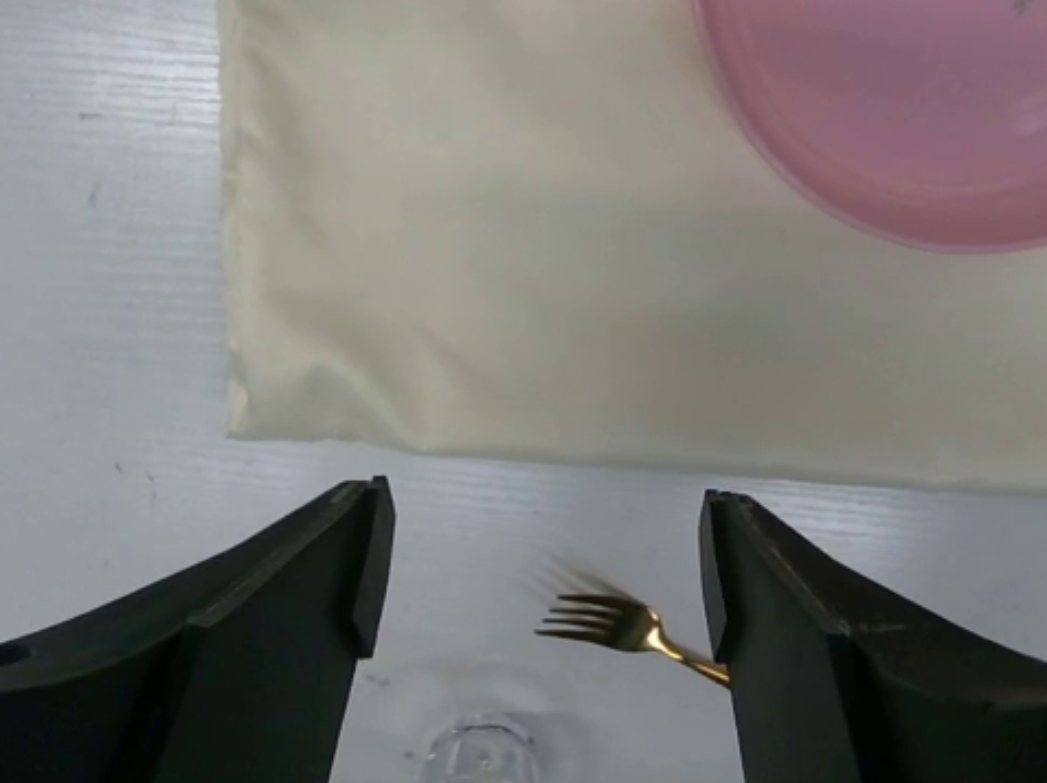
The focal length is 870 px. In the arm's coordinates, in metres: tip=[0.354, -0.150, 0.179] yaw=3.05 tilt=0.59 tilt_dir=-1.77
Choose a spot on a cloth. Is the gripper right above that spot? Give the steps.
Cloth: pixel (514, 240)
Spot straight below the gripper: (528, 322)
Error right in the image ≈ -0.004 m
Error up in the image ≈ 0.029 m
Image right, in the arm's axes = (cos(yaw), sin(yaw)) = (cos(3.05), sin(3.05)) = (-0.996, 0.091)
Image up, in the arm's axes = (-sin(yaw), cos(yaw)) = (-0.091, -0.996)
Move = error right × image right + error up × image up = -0.004 × (-0.996, 0.091) + 0.029 × (-0.091, -0.996) = (0.001, -0.029) m
New position = tip + move = (0.354, -0.150) + (0.001, -0.029) = (0.355, -0.179) m
Distance to move = √(0.001² + (-0.029)²) = 0.029 m
Lined up (within 0.02 m)? 0.029 ≥ 0.02, so no
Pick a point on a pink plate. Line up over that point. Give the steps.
Pink plate: pixel (973, 62)
Spot straight below the gripper: (528, 322)
Error right in the image ≈ 0.147 m
Error up in the image ≈ 0.088 m
Image right, in the arm's axes = (cos(yaw), sin(yaw)) = (cos(3.05), sin(3.05)) = (-0.996, 0.091)
Image up, in the arm's axes = (-sin(yaw), cos(yaw)) = (-0.091, -0.996)
Move = error right × image right + error up × image up = 0.147 × (-0.996, 0.091) + 0.088 × (-0.091, -0.996) = (-0.154, -0.074) m
New position = tip + move = (0.354, -0.150) + (-0.154, -0.074) = (0.200, -0.224) m
Distance to move = √((-0.154)² + (-0.074)²) = 0.171 m
Lined up before the move (within 0.02 m)? 0.171 ≥ 0.02, so no
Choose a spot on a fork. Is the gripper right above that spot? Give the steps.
Fork: pixel (611, 621)
Spot straight below the gripper: (528, 322)
Error right in the image ≈ 0.033 m
Error up in the image ≈ -0.125 m
Image right, in the arm's axes = (cos(yaw), sin(yaw)) = (cos(3.05), sin(3.05)) = (-0.996, 0.091)
Image up, in the arm's axes = (-sin(yaw), cos(yaw)) = (-0.091, -0.996)
Move = error right × image right + error up × image up = 0.033 × (-0.996, 0.091) + (-0.125) × (-0.091, -0.996) = (-0.021, 0.128) m
New position = tip + move = (0.354, -0.150) + (-0.021, 0.128) = (0.333, -0.022) m
Distance to move = √((-0.021)² + 0.128²) = 0.130 m
Lined up (within 0.02 m)? 0.130 ≥ 0.02, so no
